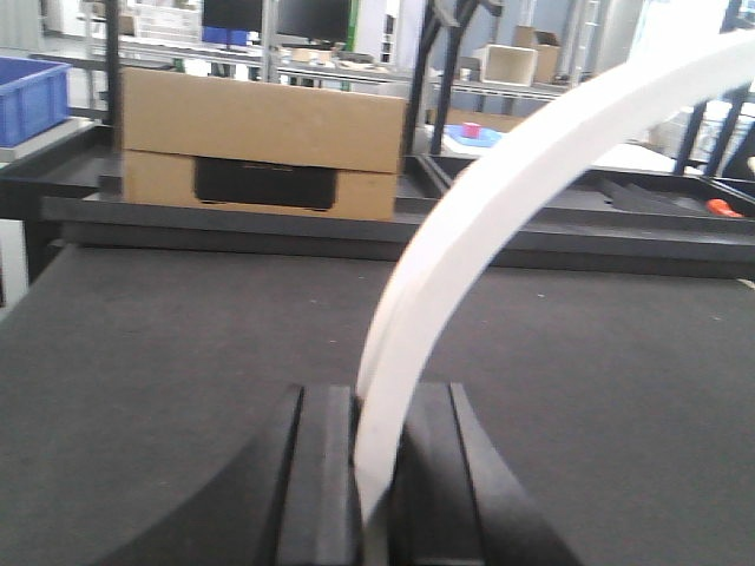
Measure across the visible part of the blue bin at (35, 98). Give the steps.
Real span ~ 20.2 cm
Opposite edges: (35, 60), (35, 135)
Span in pixels = 135 - 60 = 75 px
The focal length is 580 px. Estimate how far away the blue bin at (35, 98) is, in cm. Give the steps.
Distance = focal length * real span / span in pixels = 580 * 20.2 / 75 = 156.2 cm
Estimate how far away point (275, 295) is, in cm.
87.2
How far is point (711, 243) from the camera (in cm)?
111.1
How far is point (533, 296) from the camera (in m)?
0.976
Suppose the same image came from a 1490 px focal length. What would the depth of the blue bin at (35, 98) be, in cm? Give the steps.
Distance = focal length * real span / span in pixels = 1490 * 20.2 / 75 = 401.3 cm
